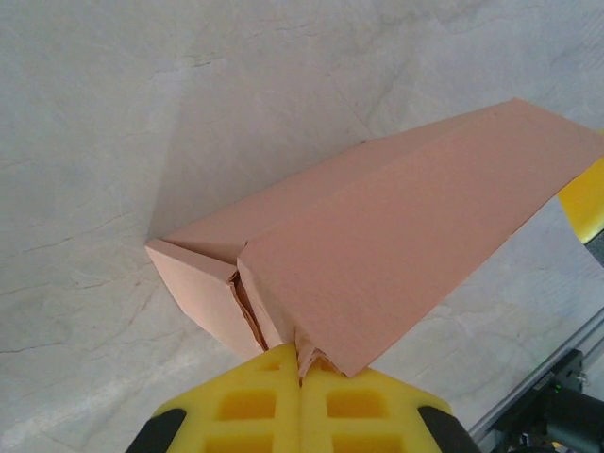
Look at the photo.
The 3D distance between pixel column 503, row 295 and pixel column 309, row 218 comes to 34 cm.
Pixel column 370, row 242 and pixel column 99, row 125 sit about 13 cm from each other.
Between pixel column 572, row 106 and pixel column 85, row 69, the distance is 49 cm.
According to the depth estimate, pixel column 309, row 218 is 10 cm from the camera.
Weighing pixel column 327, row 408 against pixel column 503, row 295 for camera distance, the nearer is pixel column 327, row 408.
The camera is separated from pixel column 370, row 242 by 10 cm.
